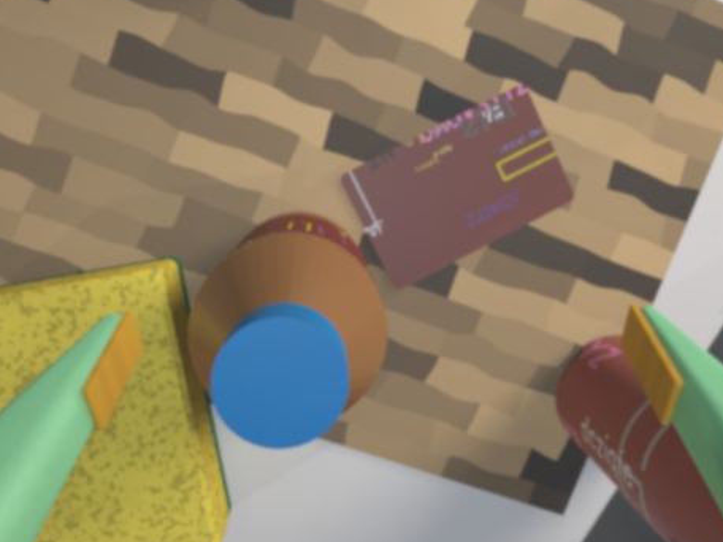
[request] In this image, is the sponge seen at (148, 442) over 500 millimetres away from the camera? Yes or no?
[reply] no
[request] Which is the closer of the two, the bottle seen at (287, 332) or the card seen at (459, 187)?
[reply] the bottle
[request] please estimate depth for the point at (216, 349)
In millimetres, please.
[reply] about 151 millimetres
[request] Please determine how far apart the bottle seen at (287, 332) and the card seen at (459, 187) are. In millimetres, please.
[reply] about 137 millimetres
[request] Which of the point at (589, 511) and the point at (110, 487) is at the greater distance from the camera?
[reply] the point at (589, 511)
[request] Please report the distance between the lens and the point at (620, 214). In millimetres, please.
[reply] about 254 millimetres
